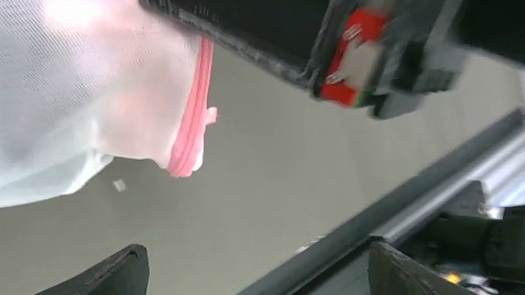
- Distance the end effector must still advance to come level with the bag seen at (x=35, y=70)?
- ~0.051 m
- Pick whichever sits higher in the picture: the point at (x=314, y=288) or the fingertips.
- the fingertips
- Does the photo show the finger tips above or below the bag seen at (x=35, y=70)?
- below
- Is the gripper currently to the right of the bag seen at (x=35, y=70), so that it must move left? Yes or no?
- yes
